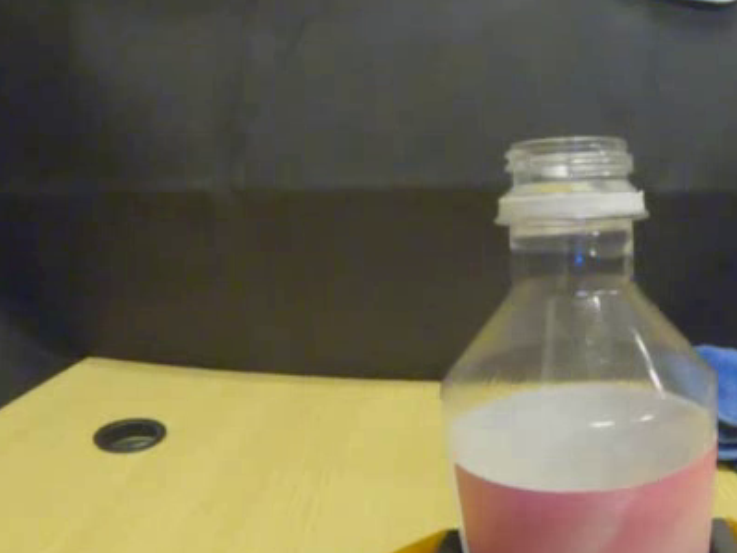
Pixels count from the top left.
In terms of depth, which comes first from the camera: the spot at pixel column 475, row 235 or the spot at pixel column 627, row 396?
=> the spot at pixel column 627, row 396
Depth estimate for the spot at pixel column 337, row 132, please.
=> 17.6 in
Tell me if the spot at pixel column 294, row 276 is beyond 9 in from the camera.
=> yes
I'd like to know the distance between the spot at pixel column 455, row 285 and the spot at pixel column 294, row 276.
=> 5.2 in
